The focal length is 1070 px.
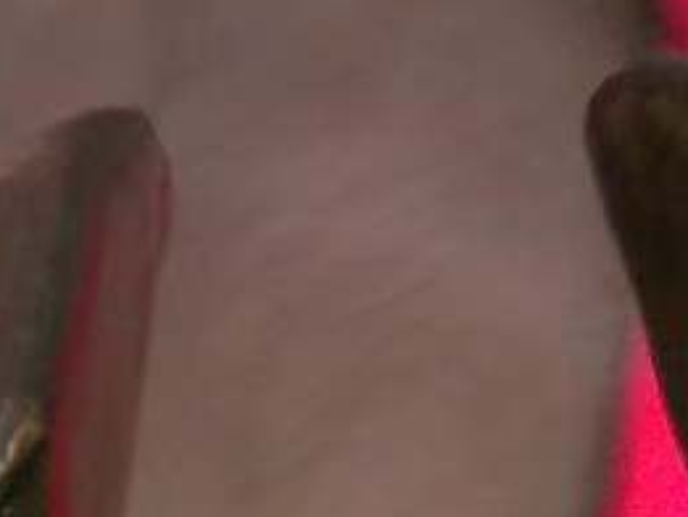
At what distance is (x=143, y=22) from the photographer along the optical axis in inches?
15.63

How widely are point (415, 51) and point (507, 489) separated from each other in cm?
17.6

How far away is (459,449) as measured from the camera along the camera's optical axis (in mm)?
384

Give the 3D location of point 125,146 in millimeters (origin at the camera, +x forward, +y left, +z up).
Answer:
(79, 17, 9)

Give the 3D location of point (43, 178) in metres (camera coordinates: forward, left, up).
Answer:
(0.073, 0.021, 0.006)

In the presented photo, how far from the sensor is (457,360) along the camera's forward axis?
39.4 cm

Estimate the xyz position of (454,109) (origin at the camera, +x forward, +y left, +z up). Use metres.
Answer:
(0.436, -0.044, 0.062)

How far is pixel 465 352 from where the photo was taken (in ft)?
1.30

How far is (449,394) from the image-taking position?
38.8cm

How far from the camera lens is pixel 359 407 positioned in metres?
0.38

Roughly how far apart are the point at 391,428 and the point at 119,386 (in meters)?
0.31

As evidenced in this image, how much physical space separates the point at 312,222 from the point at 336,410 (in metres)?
0.07

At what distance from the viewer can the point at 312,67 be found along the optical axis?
1.373ft

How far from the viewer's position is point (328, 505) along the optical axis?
362mm

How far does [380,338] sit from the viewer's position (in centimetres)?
38.6
